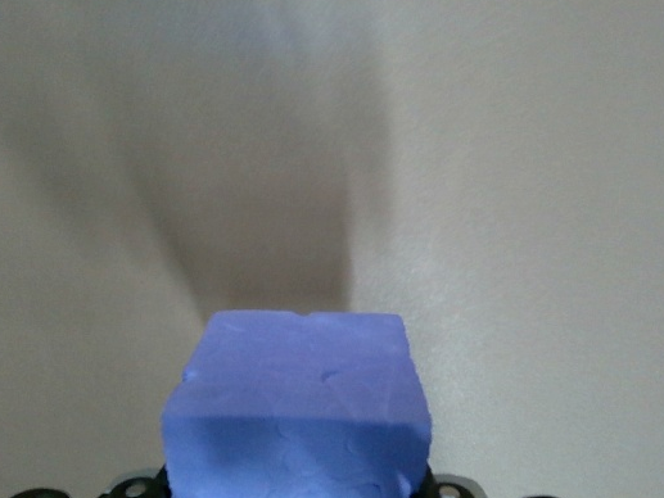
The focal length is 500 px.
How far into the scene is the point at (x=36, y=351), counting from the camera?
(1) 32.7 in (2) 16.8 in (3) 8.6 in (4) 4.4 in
3
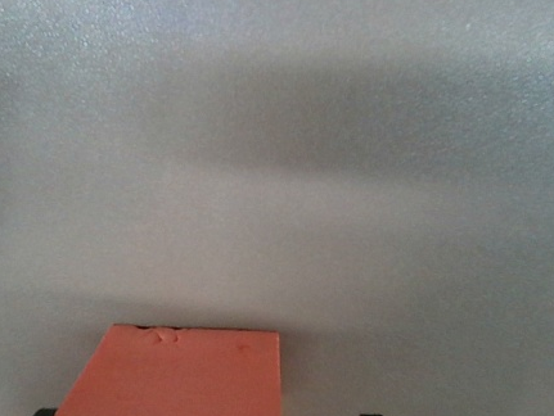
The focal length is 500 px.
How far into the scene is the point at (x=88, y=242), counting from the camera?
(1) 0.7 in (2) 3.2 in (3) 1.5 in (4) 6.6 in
4
